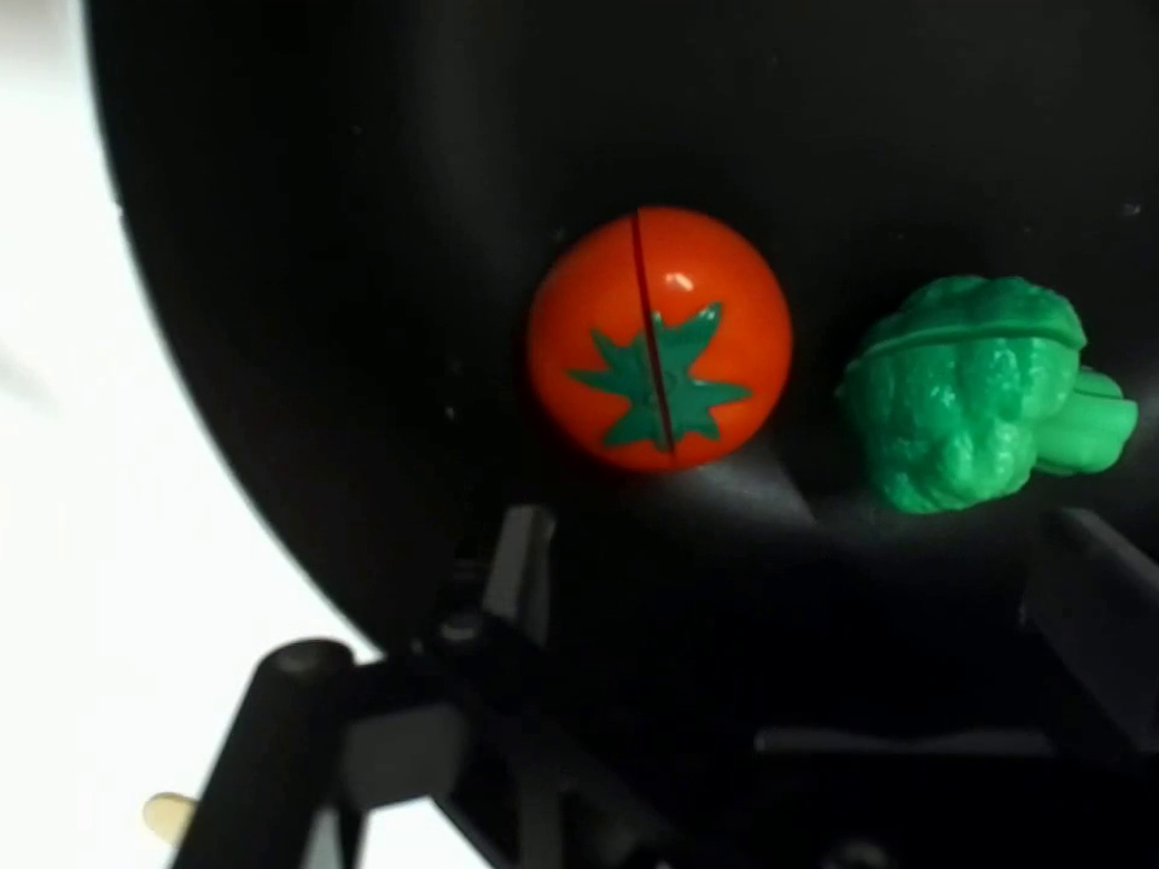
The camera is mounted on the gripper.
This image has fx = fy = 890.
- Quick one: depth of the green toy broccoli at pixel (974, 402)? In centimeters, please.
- Its depth is about 18.2 centimeters.
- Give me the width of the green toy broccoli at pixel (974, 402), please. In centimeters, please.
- Around 4.8 centimeters across.
